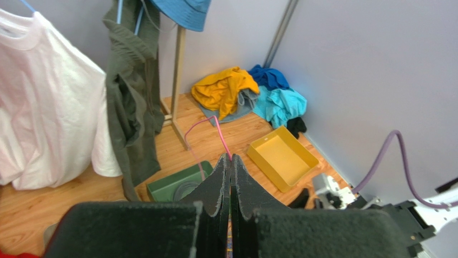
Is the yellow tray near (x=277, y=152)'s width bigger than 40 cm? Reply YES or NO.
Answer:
NO
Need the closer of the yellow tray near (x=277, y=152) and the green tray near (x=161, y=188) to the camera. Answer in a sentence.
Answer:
In the comparison between the yellow tray near (x=277, y=152) and the green tray near (x=161, y=188), the closer to the camera is the green tray.
